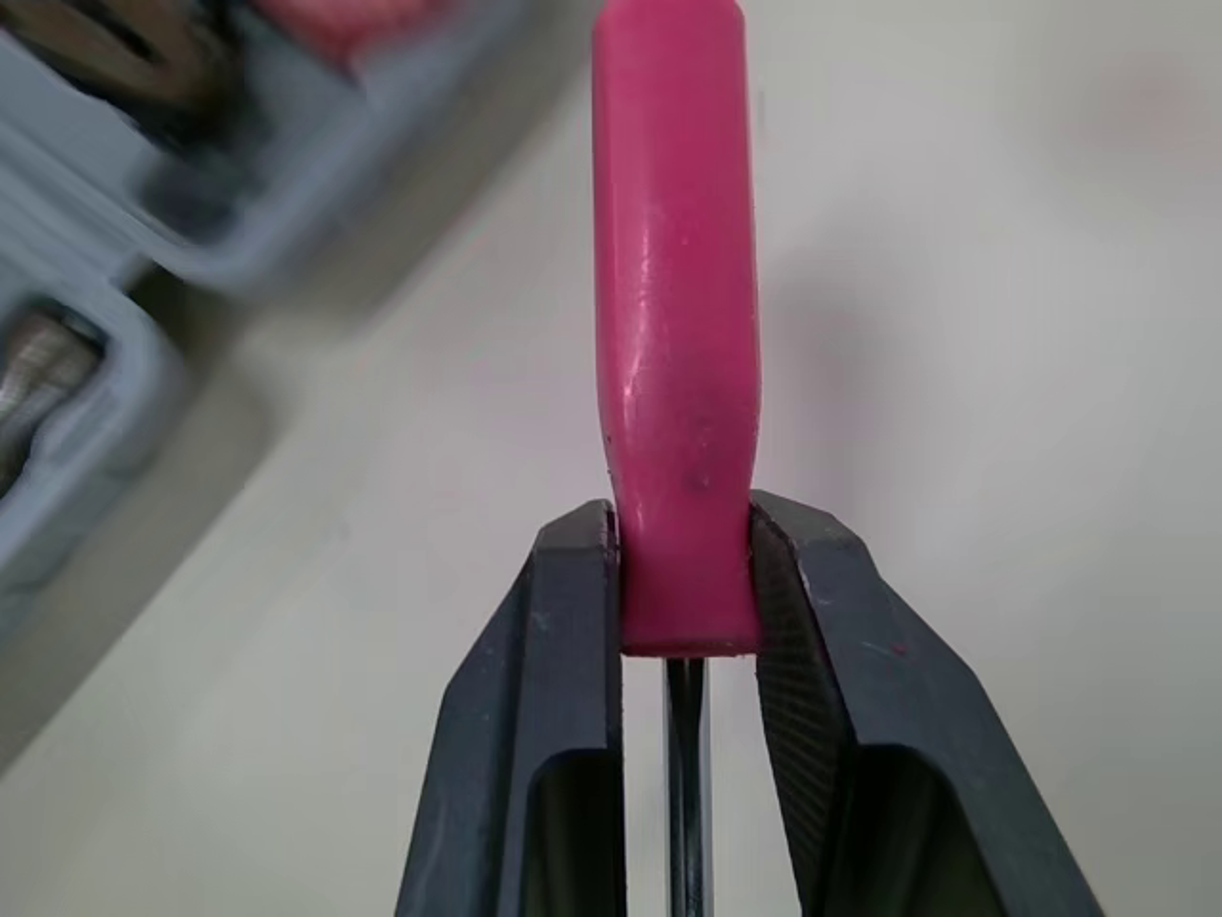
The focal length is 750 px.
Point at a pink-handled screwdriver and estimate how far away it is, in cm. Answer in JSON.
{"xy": [673, 289], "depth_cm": 9.0}
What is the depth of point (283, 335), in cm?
15.3
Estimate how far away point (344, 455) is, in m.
0.151
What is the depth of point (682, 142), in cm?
9.1
